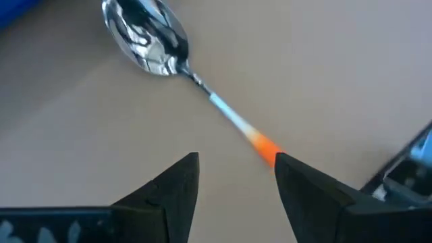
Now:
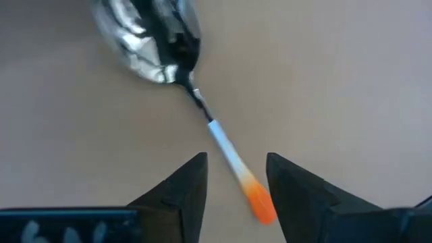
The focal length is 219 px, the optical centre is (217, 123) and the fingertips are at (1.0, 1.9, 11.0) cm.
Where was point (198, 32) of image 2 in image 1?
[183, 32]
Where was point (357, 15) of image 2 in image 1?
out of view
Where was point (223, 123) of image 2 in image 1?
[222, 94]
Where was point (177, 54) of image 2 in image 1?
[173, 51]
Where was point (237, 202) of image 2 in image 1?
[247, 158]
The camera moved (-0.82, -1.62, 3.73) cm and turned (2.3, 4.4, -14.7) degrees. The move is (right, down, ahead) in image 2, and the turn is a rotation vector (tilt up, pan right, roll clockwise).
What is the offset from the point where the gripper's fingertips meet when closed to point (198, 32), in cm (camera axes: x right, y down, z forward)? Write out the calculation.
In image 1: (183, 32)
Lens distortion: small
Corrected for the turn = (183, 32) rotated by (-2.3, -4.4, 14.7) degrees = (190, 33)
Disparity in x = 190 - 198 = -8 px, too small to triangulate
Depth ≈ 11.7 cm
Right of the camera = (x - centre x) · depth / focal length = (198 - 217) · 11.7 / 219 = -1.0 cm
Down from the camera = (y - centre y) · depth / focal length = (32 - 123) · 11.7 / 219 = -4.9 cm
Offset = (right, down, depth) - fingertips = (-1.0, -4.9, 11.7) - (1.0, 1.9, 11.0) = (-2.0, -6.8, 0.7) cm
Between the fingers? no
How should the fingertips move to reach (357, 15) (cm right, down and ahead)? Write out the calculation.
In image 1: out of view, so can't triangulate
Depth ≈ 15.7 cm
Right of the camera = (x - centre x) · depth / focal length = (357 - 217) · 15.7 / 219 = 10.0 cm
Down from the camera = (y - centre y) · depth / focal length = (15 - 123) · 15.7 / 219 = -7.7 cm
Offset = (right, down, depth) - fingertips = (10.0, -7.7, 15.7) - (1.0, 1.9, 11.0) = (9.0, -9.6, 4.7) cm
Between the fingers? no
